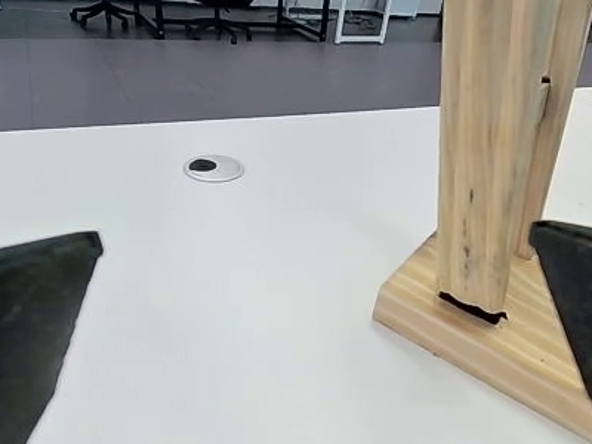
- Compare the depth of the point at 407,333 and the point at 404,438; which is closer to the camera?
- The point at 404,438.
- Report the depth value at the point at 410,347.
- 27.4 centimetres.
- For this image, determine the depth of the point at 529,301.
- 28.5 centimetres.
- From where this photo was taken, how far away is the point at 209,341?
- 26.2 centimetres.
- What is the depth value of the point at 443,187?
- 22.9 centimetres.
- Work out how far the point at 499,339 is from the point at 404,438.
- 7.9 centimetres.
